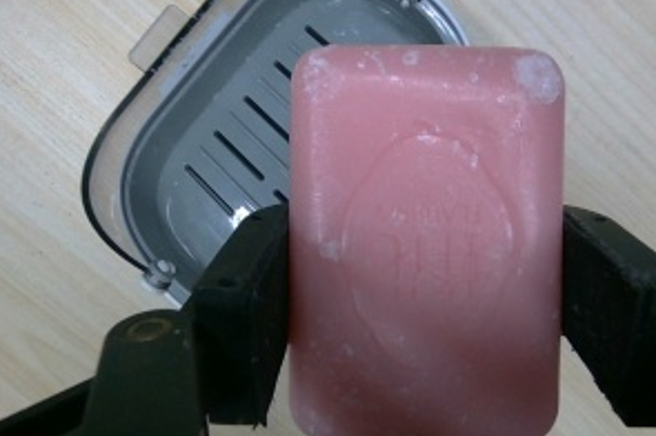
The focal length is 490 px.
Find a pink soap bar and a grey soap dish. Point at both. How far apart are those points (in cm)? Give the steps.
Pink soap bar: pixel (428, 167), depth ≈ 8.5 cm
Grey soap dish: pixel (185, 170), depth ≈ 17.6 cm
Difference in the image plane ≈ 7.9 cm
Depth difference = 17.6 - 8.5 = 9.1 cm
Distance = sqrt(difference in the image plane^2 + depth difference^2) = sqrt(7.9^2 + 9.1^2) = 12.1 cm
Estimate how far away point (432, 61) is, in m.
0.085
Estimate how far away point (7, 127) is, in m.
0.198
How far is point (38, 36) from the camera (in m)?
0.194
